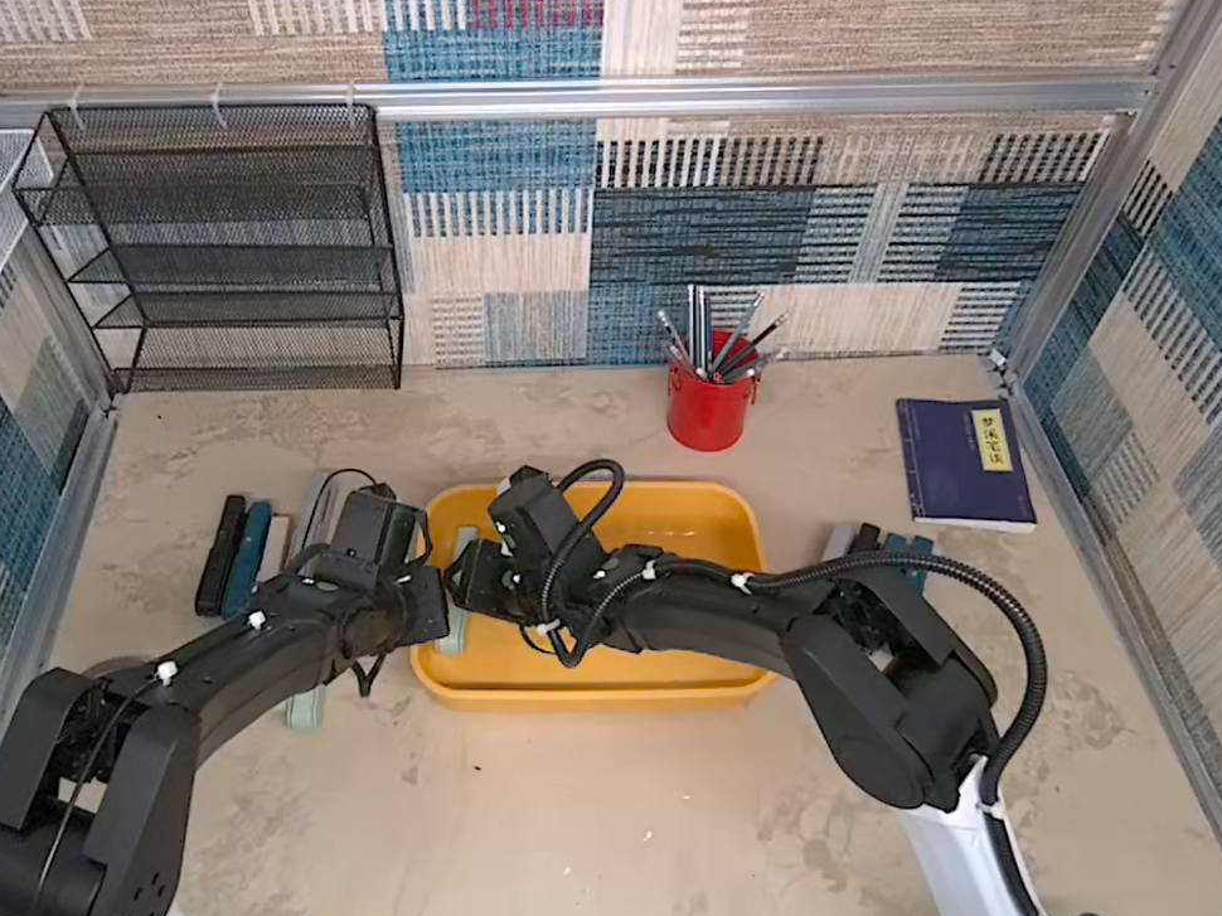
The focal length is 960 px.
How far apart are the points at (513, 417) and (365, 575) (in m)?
0.498
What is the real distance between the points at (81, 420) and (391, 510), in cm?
69.2
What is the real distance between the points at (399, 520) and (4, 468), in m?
0.551
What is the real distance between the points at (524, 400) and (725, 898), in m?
0.620
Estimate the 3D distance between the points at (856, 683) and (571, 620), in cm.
24.8
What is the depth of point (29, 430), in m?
1.103
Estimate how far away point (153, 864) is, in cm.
46.8
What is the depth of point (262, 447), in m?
1.165
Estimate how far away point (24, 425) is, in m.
1.095
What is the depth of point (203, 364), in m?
1.244
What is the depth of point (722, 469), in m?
1.136
